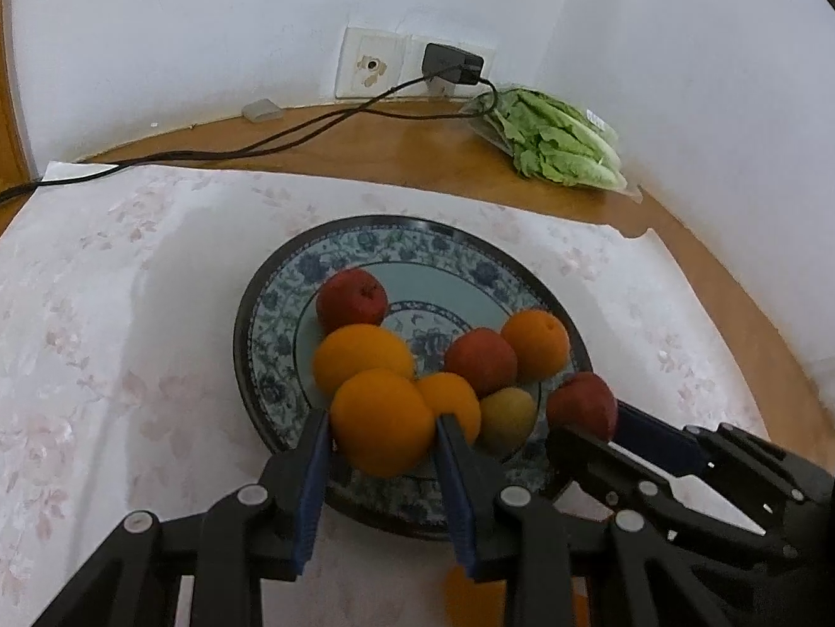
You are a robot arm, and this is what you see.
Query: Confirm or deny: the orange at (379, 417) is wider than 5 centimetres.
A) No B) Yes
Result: A
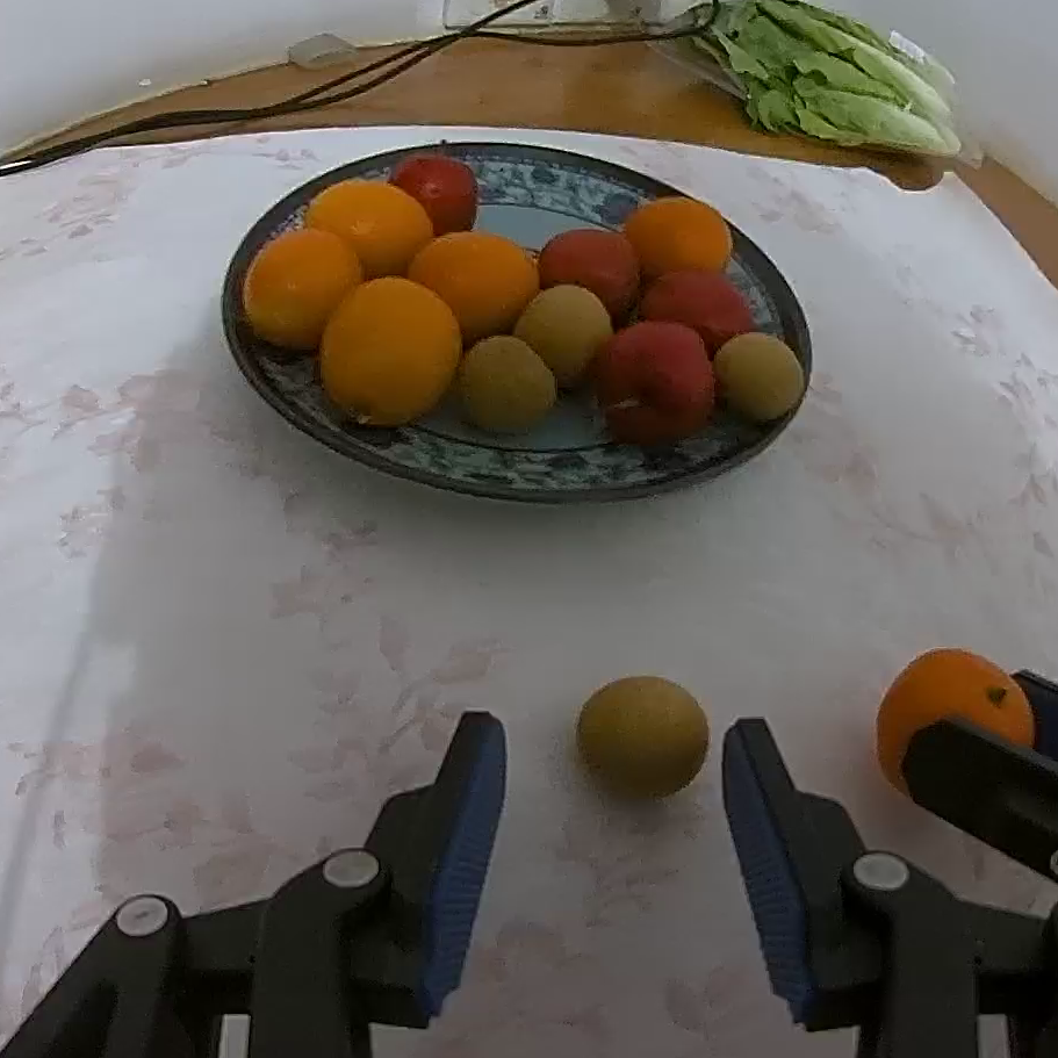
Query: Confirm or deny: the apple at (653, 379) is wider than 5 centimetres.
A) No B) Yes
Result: A
